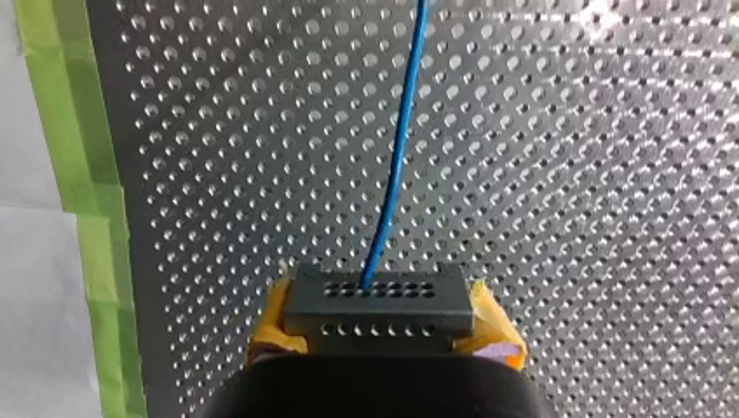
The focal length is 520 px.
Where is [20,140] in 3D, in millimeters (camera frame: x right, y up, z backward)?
(-266, 63, -398)

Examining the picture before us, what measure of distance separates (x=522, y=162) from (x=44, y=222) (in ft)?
1.251

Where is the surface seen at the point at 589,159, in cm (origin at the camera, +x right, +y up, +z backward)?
(16.3, 4.8, -39.2)

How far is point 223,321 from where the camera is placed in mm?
460

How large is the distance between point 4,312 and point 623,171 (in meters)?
0.537

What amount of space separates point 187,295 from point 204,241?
0.182 ft

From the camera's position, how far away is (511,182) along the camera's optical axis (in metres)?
0.401

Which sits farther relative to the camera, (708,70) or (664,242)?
(664,242)

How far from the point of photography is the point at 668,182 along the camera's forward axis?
39.8cm

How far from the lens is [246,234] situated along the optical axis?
425 mm

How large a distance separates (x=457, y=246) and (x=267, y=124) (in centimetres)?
17.7

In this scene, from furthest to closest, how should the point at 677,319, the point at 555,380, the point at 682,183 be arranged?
the point at 555,380 → the point at 677,319 → the point at 682,183

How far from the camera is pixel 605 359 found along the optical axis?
0.465m

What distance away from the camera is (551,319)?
450 millimetres

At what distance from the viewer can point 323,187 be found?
406 millimetres

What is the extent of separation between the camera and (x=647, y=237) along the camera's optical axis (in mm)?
416

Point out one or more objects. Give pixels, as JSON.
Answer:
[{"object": "blue cable", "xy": [396, 157]}, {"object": "connector", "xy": [375, 303]}]

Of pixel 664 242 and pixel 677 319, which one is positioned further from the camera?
pixel 677 319
